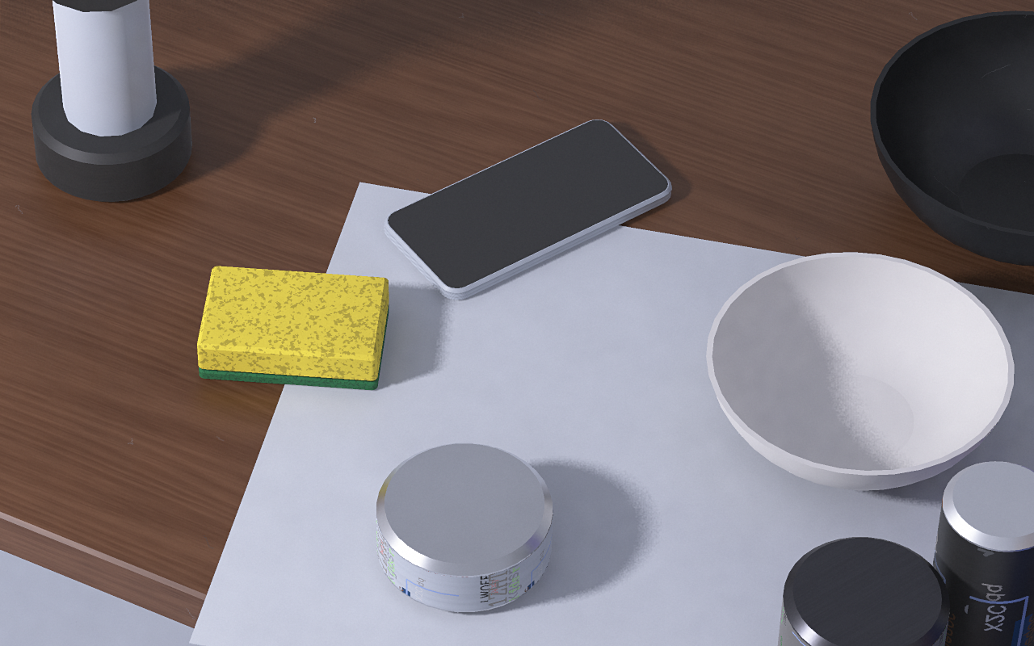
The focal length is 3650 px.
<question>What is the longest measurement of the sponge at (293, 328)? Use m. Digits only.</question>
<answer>0.09</answer>
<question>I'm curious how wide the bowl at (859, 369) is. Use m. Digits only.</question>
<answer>0.15</answer>
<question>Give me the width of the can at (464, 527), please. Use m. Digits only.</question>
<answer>0.08</answer>
